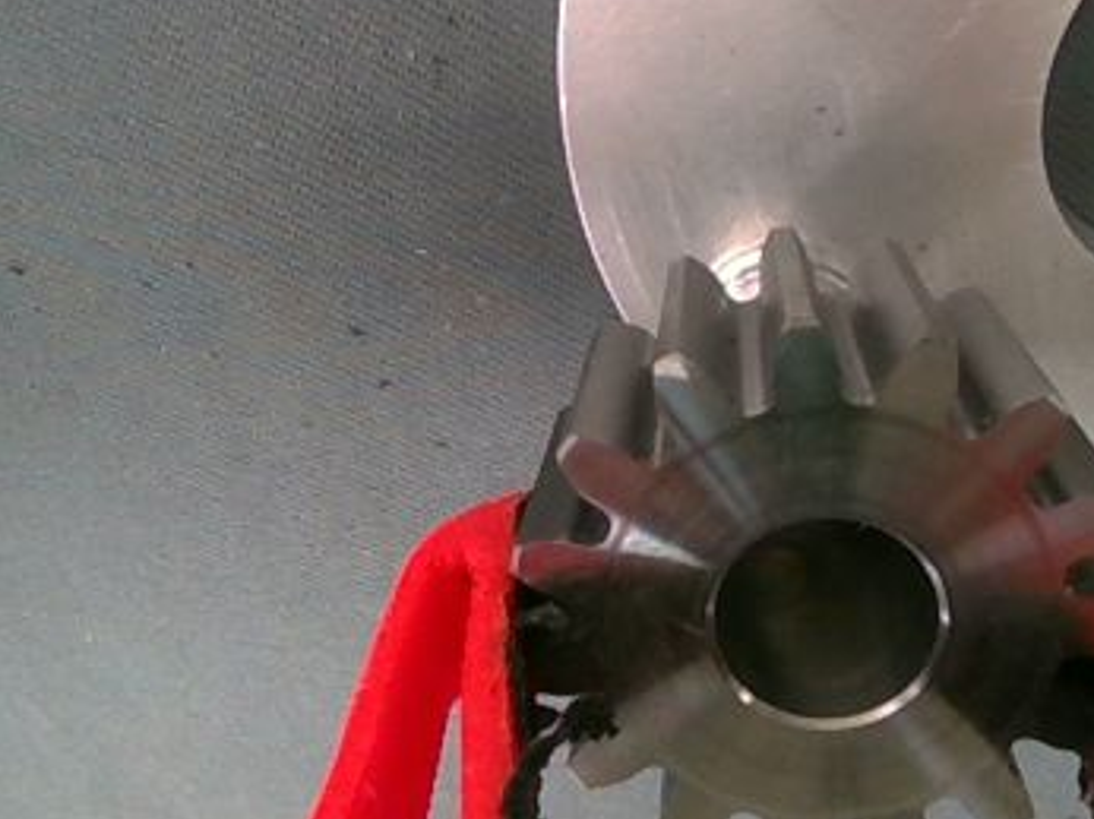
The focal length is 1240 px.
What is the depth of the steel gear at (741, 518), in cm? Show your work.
Physical size ≈ 3.7 cm
Opposite edges: (566, 411), (1048, 708)
Size in the image = √((1048 − 566)² + (708 − 411)²) = 566 px
Distance from the camera = focal length × physical size / size in the image = 1240 × 3.7 / 566 = 8.1 cm
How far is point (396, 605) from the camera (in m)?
0.082
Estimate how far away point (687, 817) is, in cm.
8.4
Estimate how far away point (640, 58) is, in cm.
11.3
